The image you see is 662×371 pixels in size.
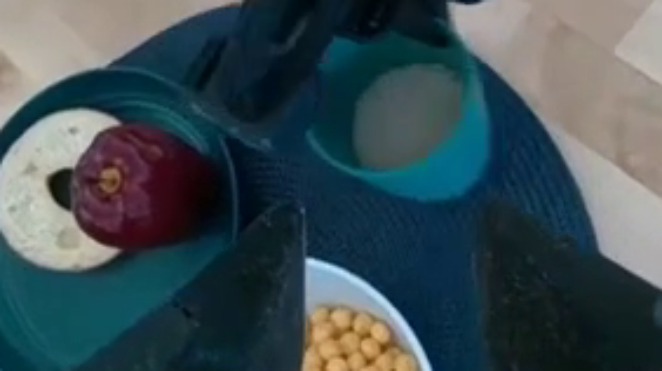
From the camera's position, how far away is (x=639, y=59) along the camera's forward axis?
39.9cm

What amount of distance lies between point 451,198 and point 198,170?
0.469 ft

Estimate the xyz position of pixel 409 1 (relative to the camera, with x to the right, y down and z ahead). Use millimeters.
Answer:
(31, -73, 298)

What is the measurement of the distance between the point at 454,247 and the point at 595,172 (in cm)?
8.2

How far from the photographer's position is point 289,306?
0.272 ft

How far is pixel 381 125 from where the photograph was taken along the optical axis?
0.41 m

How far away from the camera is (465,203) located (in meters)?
0.41

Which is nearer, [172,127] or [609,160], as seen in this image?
[609,160]

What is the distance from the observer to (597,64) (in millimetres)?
406

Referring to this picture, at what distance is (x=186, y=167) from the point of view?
1.397ft

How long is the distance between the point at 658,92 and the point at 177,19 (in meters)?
0.30

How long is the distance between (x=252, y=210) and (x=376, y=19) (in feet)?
0.66

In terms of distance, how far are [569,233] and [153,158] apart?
0.720ft

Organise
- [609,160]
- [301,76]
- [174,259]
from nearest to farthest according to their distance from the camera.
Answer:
1. [301,76]
2. [609,160]
3. [174,259]

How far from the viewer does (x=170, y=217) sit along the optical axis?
1.374ft

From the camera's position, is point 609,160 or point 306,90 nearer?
point 306,90

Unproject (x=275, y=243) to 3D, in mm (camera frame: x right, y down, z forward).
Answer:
(-6, 6, 88)

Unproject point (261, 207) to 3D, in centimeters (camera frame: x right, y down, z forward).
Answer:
(-4.1, 1.2, 45.2)

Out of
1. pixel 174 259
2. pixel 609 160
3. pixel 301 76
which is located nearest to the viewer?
pixel 301 76

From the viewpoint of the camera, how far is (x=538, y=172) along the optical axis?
1.324 ft

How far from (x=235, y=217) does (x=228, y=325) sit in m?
0.38

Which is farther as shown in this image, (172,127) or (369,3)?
(172,127)

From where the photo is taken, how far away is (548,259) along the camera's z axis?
0.276ft
